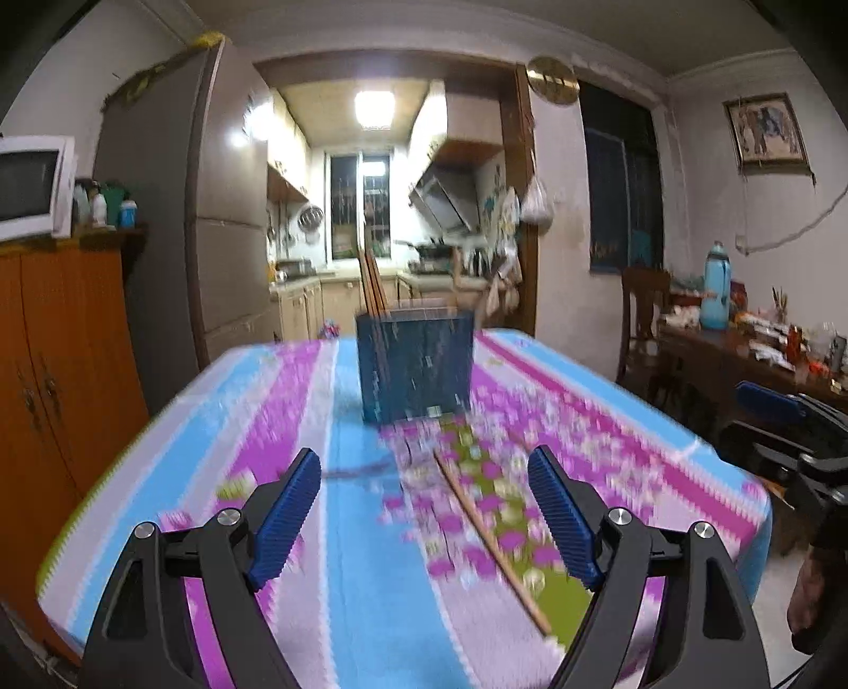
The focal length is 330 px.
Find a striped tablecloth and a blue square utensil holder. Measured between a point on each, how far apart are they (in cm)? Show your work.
Striped tablecloth: pixel (366, 583), depth ≈ 18.8 cm
Blue square utensil holder: pixel (416, 366), depth ≈ 38.3 cm
Gap in the image plane ≈ 15.3 cm
Depth gap = 38.3 − 18.8 = 19.5 cm
Distance = √(gap in the image plane² + depth gap²) = √(15.3² + 19.5²) = 24.8 cm
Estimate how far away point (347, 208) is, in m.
3.399
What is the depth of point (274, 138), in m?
1.758
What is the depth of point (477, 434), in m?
0.381
